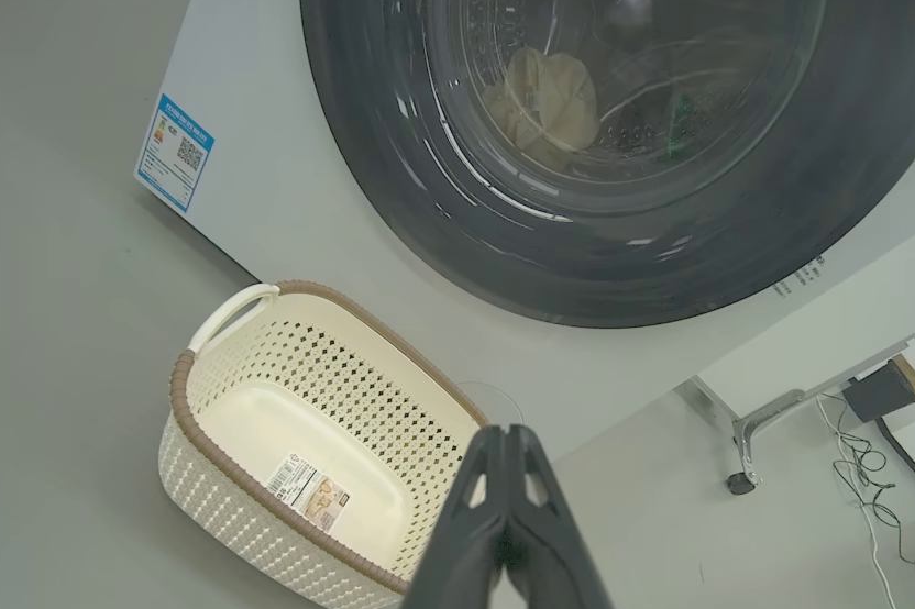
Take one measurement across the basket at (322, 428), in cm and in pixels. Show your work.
Actual span ≈ 23.6 cm
Edge pixels: (238, 554), (388, 330)
Apparent span = sqrt((388 - 238)^2 + (554 - 330)^2) = 270 px
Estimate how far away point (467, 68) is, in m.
0.459
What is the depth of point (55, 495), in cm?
39.1
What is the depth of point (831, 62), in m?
0.367
